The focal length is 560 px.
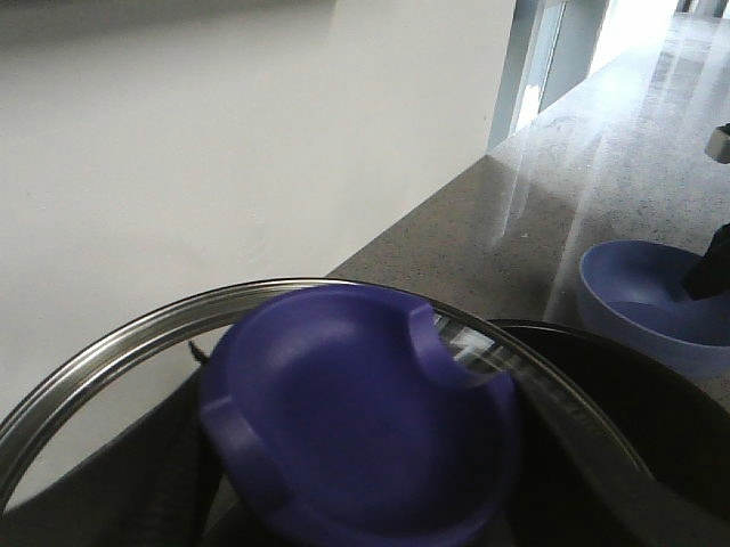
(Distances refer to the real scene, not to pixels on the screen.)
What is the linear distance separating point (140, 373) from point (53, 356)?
0.623 feet

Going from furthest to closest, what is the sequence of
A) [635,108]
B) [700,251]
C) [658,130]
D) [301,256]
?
[635,108] → [658,130] → [700,251] → [301,256]

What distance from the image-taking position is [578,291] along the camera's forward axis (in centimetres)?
48.7

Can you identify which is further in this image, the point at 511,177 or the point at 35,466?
the point at 511,177

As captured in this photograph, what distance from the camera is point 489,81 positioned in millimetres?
749

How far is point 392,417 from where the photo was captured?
0.113 metres

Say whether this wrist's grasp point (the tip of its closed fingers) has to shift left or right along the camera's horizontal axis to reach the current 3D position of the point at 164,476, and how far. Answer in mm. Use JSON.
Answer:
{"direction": "left", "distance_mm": 28}

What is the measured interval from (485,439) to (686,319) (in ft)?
1.652

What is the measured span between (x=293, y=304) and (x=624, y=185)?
0.773 m

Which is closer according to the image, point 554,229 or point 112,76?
point 112,76

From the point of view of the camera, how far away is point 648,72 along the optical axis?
131.9 cm

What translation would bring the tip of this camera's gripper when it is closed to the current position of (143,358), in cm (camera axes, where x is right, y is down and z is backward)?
(-6.5, -0.1, -5.0)

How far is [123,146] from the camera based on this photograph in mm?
305

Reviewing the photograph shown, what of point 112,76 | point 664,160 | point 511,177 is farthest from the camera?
point 664,160

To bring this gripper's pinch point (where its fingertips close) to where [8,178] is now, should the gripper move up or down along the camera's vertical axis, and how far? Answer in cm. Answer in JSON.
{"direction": "up", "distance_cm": 6.6}

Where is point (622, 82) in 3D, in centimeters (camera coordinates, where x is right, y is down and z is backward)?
(55.4, -36.3, -122.5)

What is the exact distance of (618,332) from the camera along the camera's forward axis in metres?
0.450

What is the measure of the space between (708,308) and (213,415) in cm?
53.4

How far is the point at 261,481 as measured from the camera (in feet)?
0.300

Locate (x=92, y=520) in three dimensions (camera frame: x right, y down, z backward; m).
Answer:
(-0.030, 0.030, -0.063)

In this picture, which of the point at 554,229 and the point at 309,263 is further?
the point at 554,229

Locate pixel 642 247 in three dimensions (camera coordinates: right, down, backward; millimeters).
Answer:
(265, -3, -541)

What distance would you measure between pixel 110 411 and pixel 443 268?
0.460 m

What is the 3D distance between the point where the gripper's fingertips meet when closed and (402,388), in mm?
9

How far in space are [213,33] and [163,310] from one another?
21.1 centimetres

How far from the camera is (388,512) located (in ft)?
0.315

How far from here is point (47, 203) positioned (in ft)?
0.919
